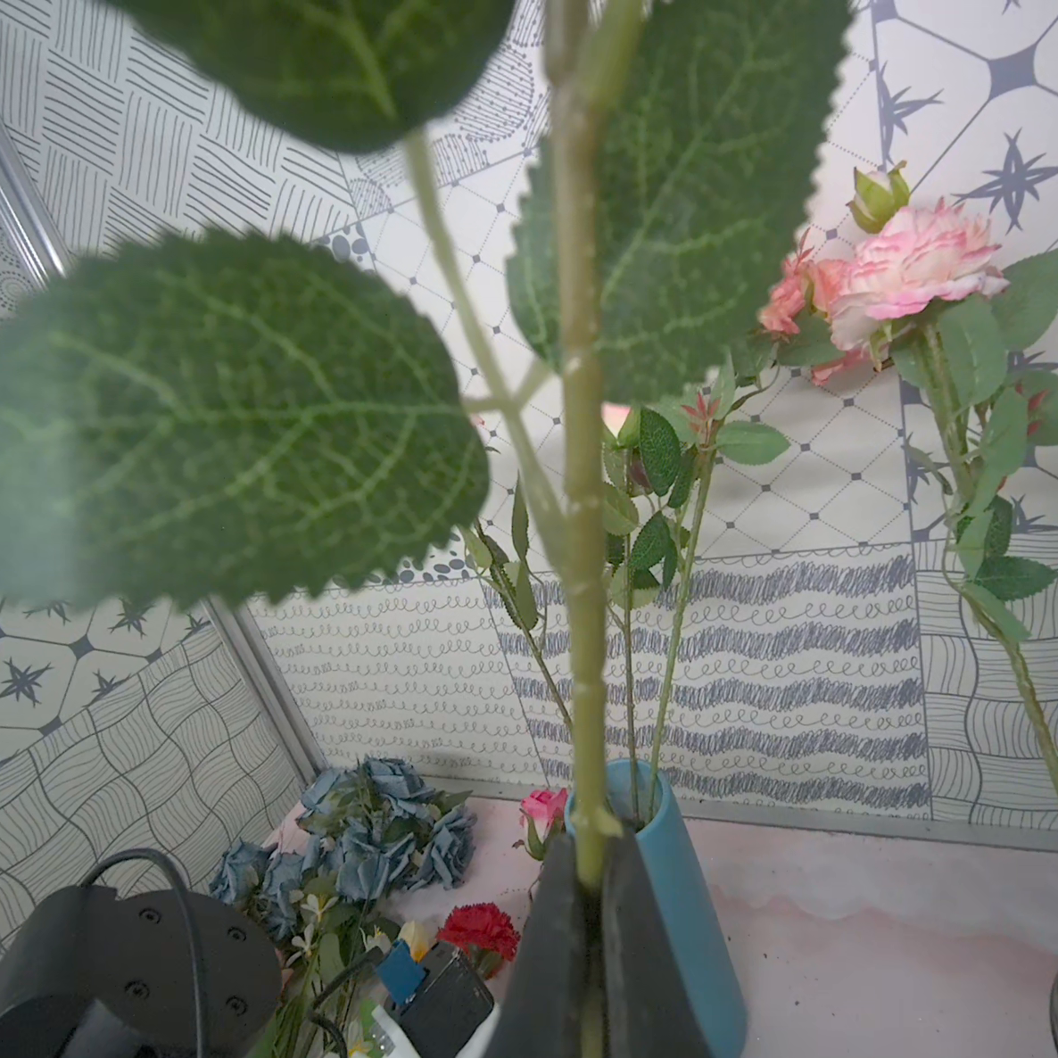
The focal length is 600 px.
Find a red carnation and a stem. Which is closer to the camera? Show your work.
Red carnation: pixel (479, 930), depth ≈ 51.7 cm
Stem: pixel (706, 455), depth ≈ 38.0 cm
Depths: 38.0 < 51.7
Answer: stem
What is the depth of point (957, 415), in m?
0.267
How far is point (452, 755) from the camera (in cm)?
78.0
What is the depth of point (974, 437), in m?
0.298
